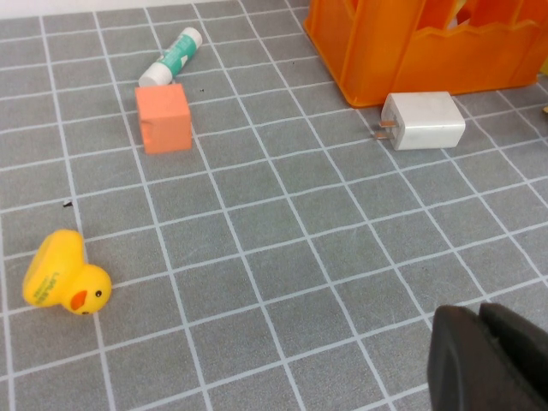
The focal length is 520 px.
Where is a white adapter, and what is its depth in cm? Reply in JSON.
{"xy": [417, 120], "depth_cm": 42.0}
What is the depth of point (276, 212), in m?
0.378
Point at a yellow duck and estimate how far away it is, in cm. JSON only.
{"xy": [60, 277], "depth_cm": 28.8}
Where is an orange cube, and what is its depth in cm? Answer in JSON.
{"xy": [163, 106], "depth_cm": 38.3}
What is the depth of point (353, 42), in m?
0.430
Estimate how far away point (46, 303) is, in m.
0.294
